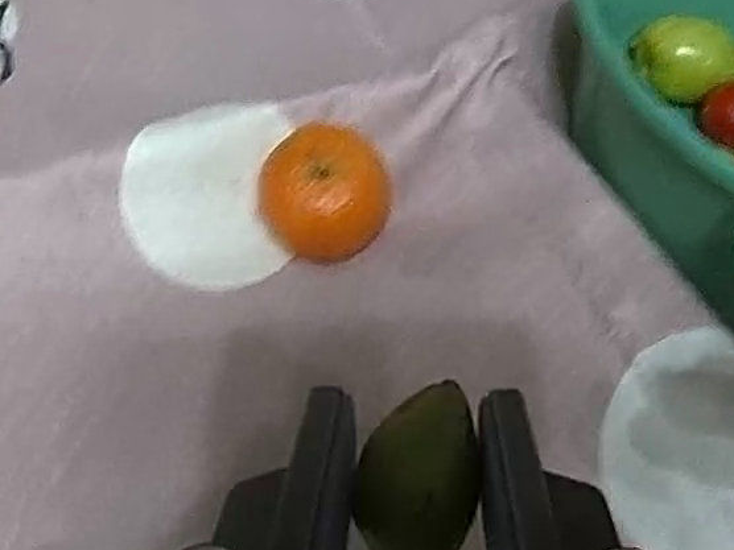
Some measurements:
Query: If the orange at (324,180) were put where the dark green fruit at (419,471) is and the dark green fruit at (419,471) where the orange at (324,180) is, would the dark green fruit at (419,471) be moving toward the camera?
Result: no
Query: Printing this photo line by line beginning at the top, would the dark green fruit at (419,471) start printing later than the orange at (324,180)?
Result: yes
